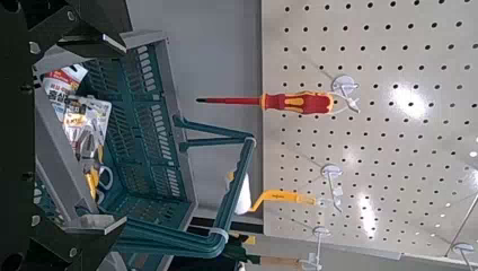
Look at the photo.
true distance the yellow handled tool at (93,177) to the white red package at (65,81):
141 millimeters
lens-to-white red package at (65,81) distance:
317 millimeters
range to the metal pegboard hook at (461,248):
509 millimeters
